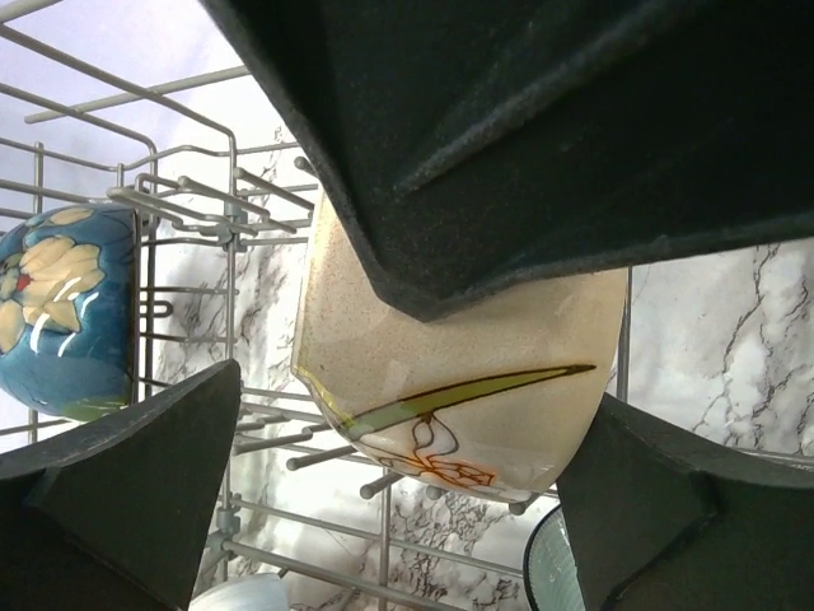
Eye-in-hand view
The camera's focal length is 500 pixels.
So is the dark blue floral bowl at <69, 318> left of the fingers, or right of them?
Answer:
Left, no doubt.
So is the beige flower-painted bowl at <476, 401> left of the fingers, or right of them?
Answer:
Right, no doubt.
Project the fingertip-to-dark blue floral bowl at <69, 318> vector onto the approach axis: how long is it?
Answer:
That'd be 2.4 inches.
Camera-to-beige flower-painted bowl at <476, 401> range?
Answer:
The camera is 4.0 inches from the beige flower-painted bowl at <476, 401>.
